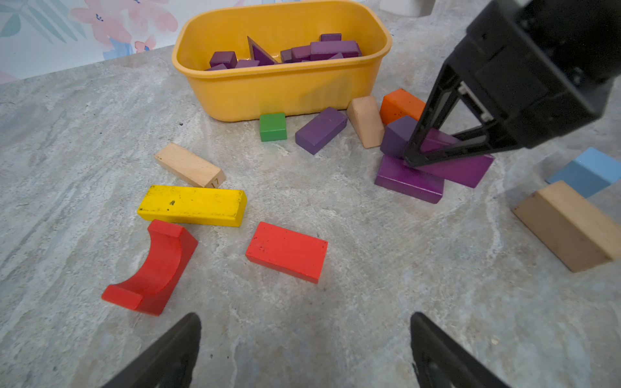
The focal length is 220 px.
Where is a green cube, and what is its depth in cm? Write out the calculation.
Location: (272, 125)
Opposite edges: (271, 114), (274, 140)
Span in pixels = √((274 - 271)² + (140 - 114)²) = 26 px
True span ≈ 3.0 cm
Distance from the camera = focal length × true span / span in pixels = 220 × 3.0 / 26 = 25.4 cm
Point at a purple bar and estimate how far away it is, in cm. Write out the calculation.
Location: (328, 123)
Opposite edges: (301, 146), (340, 113)
Span in pixels = √((340 - 301)² + (146 - 113)²) = 51 px
True span ≈ 6.1 cm
Distance from the camera = focal length × true span / span in pixels = 220 × 6.1 / 51 = 26.3 cm
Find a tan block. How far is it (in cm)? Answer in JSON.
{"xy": [557, 219], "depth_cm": 17.0}
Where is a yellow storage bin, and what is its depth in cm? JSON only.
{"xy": [300, 88], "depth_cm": 24.0}
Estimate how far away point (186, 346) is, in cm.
8.2
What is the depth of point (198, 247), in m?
0.189
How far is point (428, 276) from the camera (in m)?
0.172
